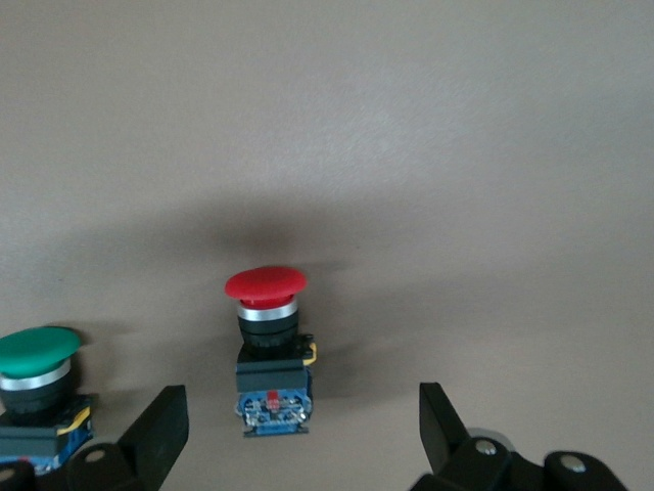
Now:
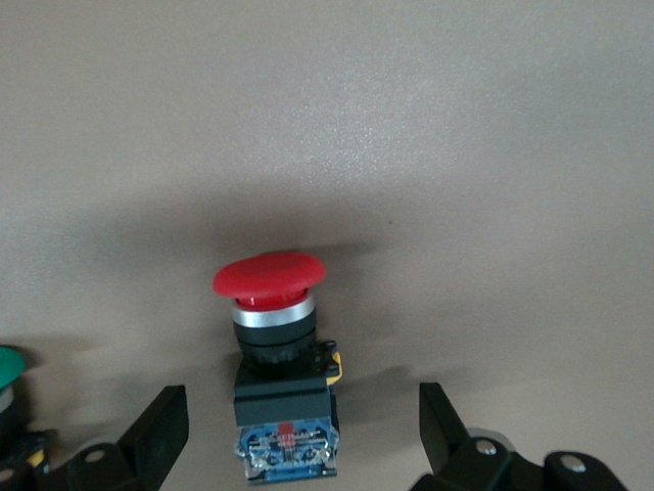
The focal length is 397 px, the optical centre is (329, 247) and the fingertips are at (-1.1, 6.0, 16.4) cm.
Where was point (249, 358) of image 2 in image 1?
[248, 343]
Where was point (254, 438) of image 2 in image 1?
[249, 401]
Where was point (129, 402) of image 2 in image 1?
[154, 375]
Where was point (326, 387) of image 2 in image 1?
[303, 366]
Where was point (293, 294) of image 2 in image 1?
[282, 298]
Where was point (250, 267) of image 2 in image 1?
[252, 277]
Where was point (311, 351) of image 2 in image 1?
[293, 341]
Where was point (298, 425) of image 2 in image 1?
[282, 393]
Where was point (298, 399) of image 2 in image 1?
[282, 374]
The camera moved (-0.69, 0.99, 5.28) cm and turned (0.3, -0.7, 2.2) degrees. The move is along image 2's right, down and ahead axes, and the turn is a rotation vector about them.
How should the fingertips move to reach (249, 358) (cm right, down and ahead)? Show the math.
Same point in image 1: (248, 343)
Lens distortion: small
Without the rotation = (248, 343) rotated by (-0.3, 0.7, -2.2) degrees = (257, 348)
Parallax in y = 348 − 358 = -10 px
Pixels from centre = 348 − 247 = 101 px
Depth = (focal length × move down − pixels from centre × move ahead) ÷ parallax = (397 × 0.99 − 101 × 5.28) ÷ (-10) = (393.03 − 533.28) ÷ (-10) = -140.25 ÷ (-10) = 14.0 cm
Right of the camera = (x − centre x) × depth ÷ focal length = (249 − 329) × 14.0 ÷ 397 = -2.8 cm
Down from the camera = (y − centre y) × depth ÷ focal length = (358 − 247) × 14.0 ÷ 397 = 3.9 cm
From the fingertips = (right, down, depth) − fingertips = (-2.8, 3.9, 14.0) − (-1.1, 6.0, 16.4) = (-1.7, -2.1, -2.4) cm
Between the fingers? no
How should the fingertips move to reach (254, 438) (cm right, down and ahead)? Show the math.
Same point in image 1: (249, 401)
Lens distortion: small
Without the rotation = (249, 401) rotated by (-0.3, 0.7, -2.2) degrees = (260, 406)
Parallax in y = 406 − 438 = -32 px
Pixels from centre = 406 − 247 = 159 px
Depth = (focal length × move down − pixels from centre × move ahead) ÷ parallax = (397 × 0.99 − 159 × 5.28) ÷ (-32) = (393.03 − 839.52) ÷ (-32) = -446.49 ÷ (-32) = 14.0 cm
Right of the camera = (x − centre x) × depth ÷ focal length = (254 − 329) × 14.0 ÷ 397 = -2.6 cm
Down from the camera = (y − centre y) × depth ÷ focal length = (438 − 247) × 14.0 ÷ 397 = 6.7 cm
From the fingertips = (right, down, depth) − fingertips = (-2.6, 6.7, 14.0) − (-1.1, 6.0, 16.4) = (-1.5, 0.7, -2.4) cm
Between the fingers? yes
